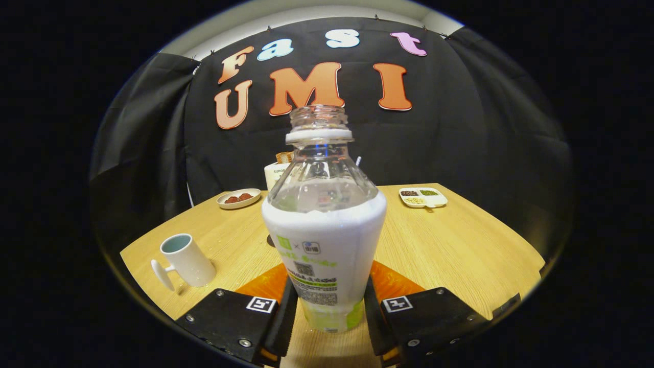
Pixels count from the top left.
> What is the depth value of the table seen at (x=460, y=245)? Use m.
approximately 0.266 meters
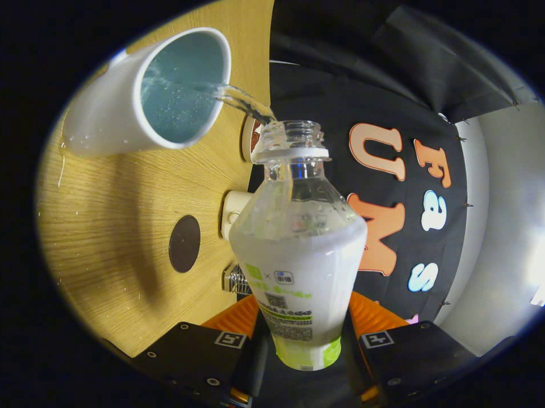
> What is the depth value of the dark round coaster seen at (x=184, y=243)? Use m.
approximately 0.335 meters
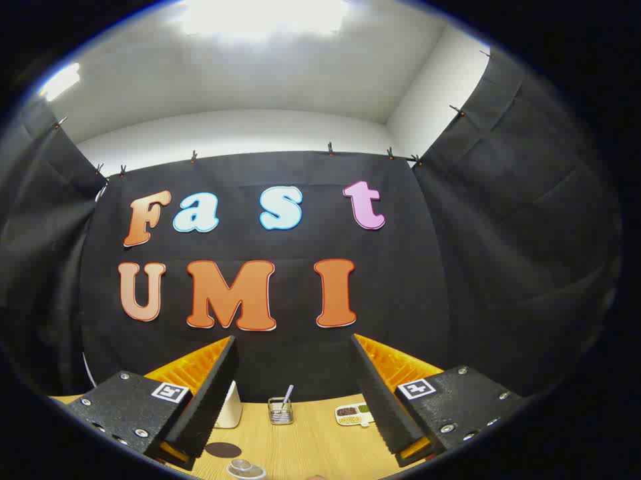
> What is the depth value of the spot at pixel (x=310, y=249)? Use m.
approximately 0.869 meters
